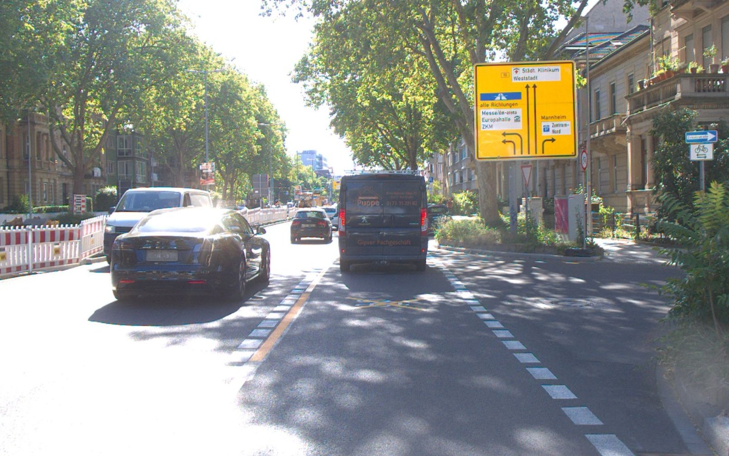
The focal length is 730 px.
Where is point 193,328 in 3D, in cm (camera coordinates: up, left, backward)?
(-118, 212, -916)

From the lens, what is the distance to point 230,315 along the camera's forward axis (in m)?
10.3

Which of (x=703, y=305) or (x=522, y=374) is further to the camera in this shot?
(x=522, y=374)

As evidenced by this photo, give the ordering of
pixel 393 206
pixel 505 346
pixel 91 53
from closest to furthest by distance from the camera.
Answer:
pixel 505 346 < pixel 393 206 < pixel 91 53

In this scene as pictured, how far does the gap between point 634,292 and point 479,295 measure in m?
2.87

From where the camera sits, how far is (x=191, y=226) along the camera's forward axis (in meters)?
10.8

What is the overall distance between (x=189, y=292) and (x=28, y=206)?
56208 mm

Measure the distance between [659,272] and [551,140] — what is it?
8.88m

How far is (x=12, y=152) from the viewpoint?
6435 cm

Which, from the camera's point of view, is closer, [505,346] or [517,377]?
[517,377]

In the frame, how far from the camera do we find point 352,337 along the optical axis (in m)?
8.59

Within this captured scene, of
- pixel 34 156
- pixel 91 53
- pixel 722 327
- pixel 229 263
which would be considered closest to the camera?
pixel 722 327

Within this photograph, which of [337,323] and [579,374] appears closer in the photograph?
[579,374]

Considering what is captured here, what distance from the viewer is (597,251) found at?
20878mm

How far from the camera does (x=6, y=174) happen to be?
64167mm

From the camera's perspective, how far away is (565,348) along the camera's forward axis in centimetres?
815

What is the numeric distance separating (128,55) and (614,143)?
33526mm

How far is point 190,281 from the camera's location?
10359 mm

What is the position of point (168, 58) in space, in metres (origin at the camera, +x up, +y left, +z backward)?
(12.58, 15.20, -57.02)

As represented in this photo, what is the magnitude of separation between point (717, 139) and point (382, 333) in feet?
57.6

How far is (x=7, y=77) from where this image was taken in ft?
139

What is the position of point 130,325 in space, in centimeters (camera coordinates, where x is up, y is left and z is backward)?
(-117, 294, -930)

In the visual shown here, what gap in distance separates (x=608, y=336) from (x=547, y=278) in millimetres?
6254
